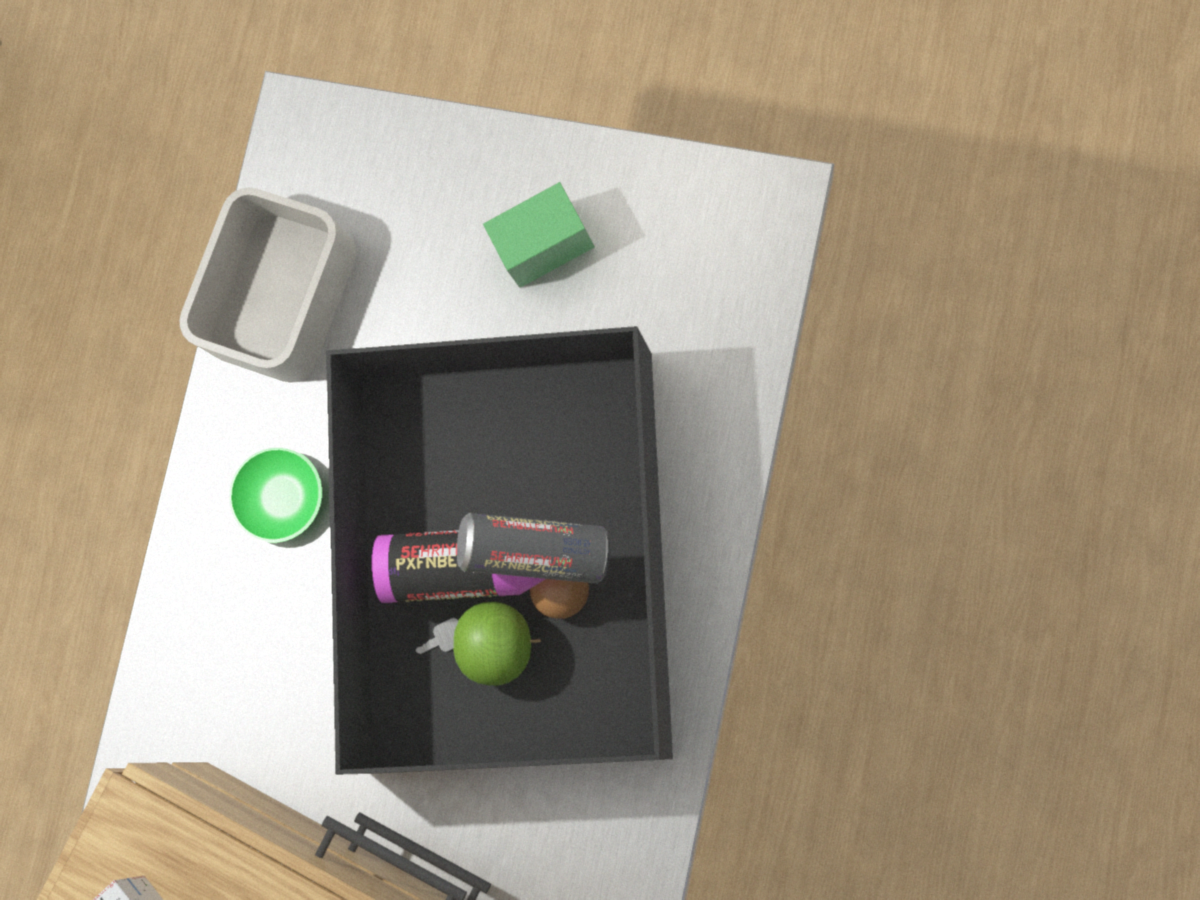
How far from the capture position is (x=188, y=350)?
9.397 ft

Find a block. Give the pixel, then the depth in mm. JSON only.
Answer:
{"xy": [538, 235], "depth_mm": 1822}

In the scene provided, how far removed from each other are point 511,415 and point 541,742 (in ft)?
1.066

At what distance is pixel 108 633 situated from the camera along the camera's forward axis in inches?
110.59

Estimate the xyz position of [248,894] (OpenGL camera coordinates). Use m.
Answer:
(-0.302, -0.382, -1.602)

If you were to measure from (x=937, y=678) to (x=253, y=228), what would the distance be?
3.993 ft

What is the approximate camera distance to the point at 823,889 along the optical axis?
2603mm

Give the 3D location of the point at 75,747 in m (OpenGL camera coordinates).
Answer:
(-0.784, -0.445, -2.787)

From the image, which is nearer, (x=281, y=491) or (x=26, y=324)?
(x=281, y=491)

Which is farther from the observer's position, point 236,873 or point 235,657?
point 235,657

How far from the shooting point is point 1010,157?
2.733 metres

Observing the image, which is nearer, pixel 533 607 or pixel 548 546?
pixel 548 546

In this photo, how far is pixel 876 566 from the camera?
8.742ft

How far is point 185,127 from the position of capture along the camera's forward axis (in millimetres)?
2925

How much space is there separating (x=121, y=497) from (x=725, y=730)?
0.983 metres

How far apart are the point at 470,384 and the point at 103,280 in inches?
48.30

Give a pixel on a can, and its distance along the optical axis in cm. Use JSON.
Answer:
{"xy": [533, 548], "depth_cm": 168.4}

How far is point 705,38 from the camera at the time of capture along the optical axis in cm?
282.9

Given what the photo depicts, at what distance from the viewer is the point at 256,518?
188.1 centimetres
